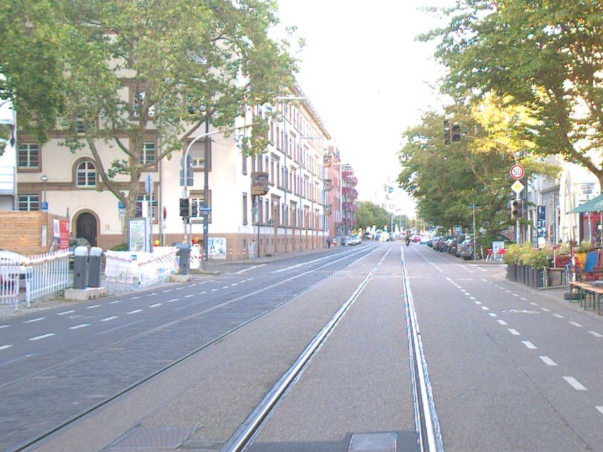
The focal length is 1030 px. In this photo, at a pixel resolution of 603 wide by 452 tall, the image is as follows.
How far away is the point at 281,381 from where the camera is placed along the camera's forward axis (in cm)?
1131

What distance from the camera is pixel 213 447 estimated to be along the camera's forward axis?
308 inches

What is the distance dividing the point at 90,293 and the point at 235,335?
12688mm

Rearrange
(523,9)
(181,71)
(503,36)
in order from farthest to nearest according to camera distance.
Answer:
(181,71), (503,36), (523,9)

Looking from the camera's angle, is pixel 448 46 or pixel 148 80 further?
pixel 148 80

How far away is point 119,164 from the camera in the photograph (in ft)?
223

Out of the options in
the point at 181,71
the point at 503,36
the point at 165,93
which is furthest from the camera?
the point at 165,93

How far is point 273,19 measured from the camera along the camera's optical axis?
2409 inches

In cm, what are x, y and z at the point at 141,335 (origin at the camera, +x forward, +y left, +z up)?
(1740, 259, -171)

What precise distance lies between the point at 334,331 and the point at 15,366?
5.71 meters

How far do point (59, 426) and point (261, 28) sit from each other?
50767 mm

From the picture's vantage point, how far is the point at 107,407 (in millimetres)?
9866

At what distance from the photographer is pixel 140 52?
179 feet

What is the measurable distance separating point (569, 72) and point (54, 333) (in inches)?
737

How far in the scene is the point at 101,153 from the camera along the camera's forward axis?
68.0 m

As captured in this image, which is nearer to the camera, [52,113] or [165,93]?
[52,113]

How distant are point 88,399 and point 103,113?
4723 centimetres

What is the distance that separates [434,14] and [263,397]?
23.1 meters

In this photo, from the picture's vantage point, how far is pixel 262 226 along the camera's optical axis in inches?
3110

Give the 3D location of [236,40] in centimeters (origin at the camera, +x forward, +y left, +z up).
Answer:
(5992, 365, 1006)

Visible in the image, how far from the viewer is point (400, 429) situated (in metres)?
8.34

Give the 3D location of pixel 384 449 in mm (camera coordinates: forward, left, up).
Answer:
(7546, -603, -1564)
